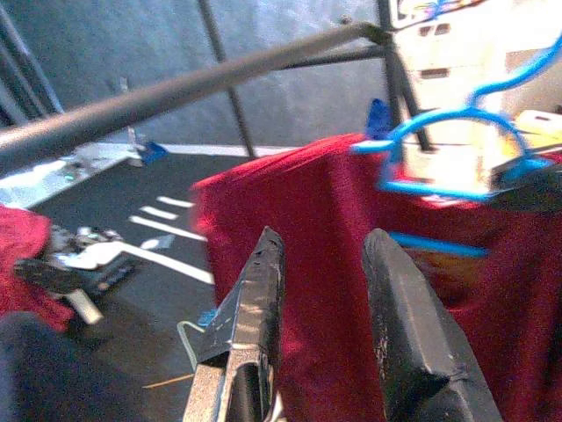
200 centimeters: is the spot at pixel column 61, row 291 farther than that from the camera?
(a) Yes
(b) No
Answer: b
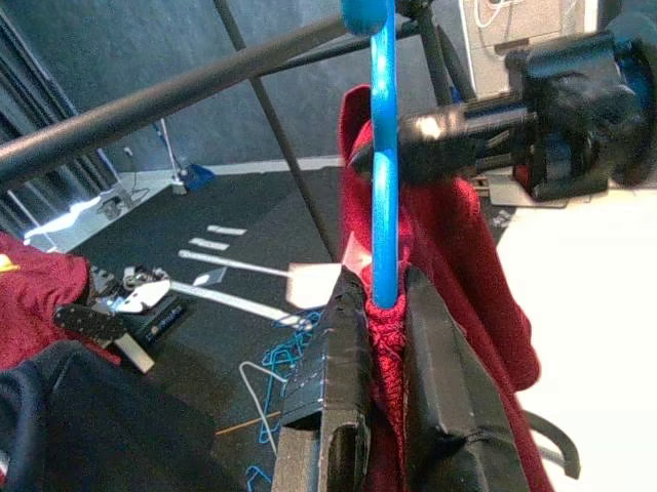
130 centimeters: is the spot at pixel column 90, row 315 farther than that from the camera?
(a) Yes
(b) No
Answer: b
